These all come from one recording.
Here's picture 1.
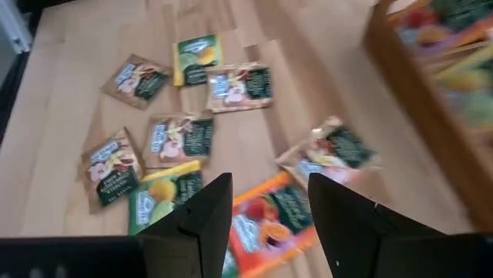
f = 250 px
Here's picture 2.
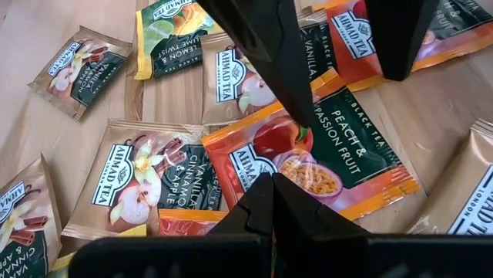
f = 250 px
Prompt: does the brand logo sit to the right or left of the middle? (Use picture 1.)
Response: left

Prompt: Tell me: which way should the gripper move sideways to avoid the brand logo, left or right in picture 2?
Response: right

